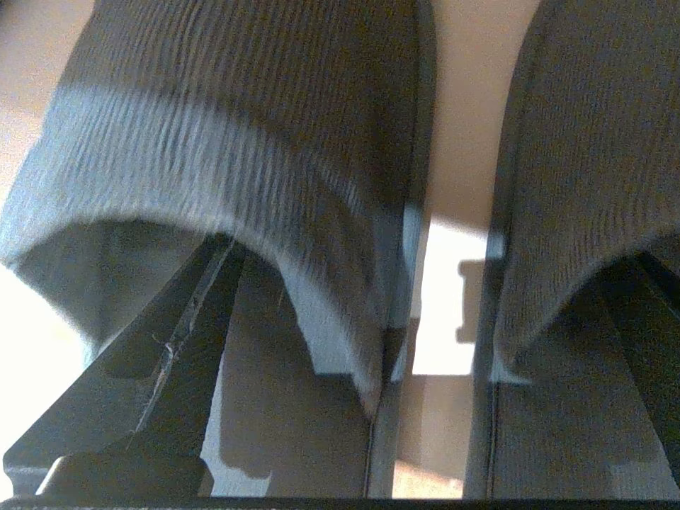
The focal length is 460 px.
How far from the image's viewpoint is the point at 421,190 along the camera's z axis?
0.436 feet

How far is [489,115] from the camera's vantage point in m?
0.132

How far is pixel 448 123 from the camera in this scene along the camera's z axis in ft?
0.440

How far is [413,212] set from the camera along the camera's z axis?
0.133 meters

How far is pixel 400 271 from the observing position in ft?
0.437

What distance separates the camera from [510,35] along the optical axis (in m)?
0.133
